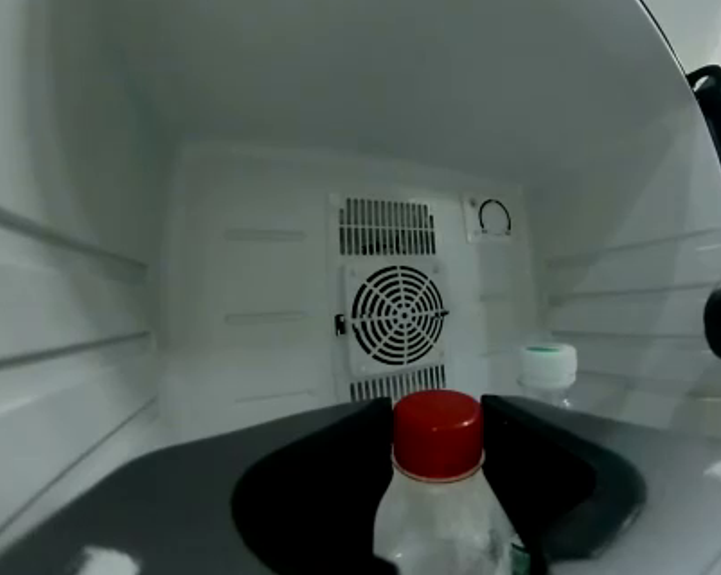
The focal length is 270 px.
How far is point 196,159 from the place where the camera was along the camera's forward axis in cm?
18.8

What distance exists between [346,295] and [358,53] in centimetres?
15.9

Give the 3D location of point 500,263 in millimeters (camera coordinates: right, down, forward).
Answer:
(145, -25, 256)

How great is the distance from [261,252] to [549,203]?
0.931 ft

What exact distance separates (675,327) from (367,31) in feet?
0.982

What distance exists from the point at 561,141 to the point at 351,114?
172 mm

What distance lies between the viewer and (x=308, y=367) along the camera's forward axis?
205 mm

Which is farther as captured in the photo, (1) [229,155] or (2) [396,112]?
(1) [229,155]

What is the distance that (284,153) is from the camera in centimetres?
20.5

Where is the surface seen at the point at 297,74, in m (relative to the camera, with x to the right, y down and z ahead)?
(-0.042, -0.117, 0.131)

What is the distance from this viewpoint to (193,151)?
18.7cm

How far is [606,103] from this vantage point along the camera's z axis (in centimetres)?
11.3

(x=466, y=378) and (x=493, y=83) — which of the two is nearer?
(x=493, y=83)

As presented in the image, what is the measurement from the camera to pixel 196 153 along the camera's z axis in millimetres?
188

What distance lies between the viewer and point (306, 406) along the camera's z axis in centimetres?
20.2

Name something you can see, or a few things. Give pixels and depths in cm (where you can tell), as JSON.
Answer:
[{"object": "green cap", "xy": [545, 365], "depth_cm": 11.5}, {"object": "fan grille", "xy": [394, 309], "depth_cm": 21.4}, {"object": "red cap", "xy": [439, 435]}]

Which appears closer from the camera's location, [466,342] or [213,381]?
[213,381]

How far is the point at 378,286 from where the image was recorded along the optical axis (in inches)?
8.43
